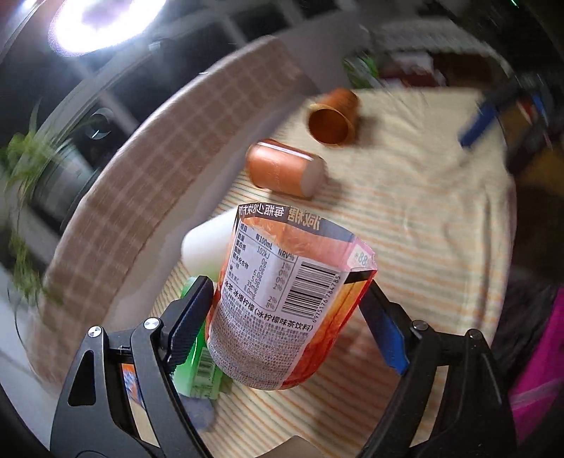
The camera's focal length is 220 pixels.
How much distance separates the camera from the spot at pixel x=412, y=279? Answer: Maybe 6.1 in.
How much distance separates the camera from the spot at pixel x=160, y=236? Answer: Maybe 12.9 in.
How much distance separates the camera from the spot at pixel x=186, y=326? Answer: Maybe 3.0 in.
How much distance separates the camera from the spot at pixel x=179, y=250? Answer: Maybe 14.1 in.
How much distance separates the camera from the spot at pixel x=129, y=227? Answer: Maybe 11.1 in.
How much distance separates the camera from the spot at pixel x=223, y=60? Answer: Maybe 13.6 in.
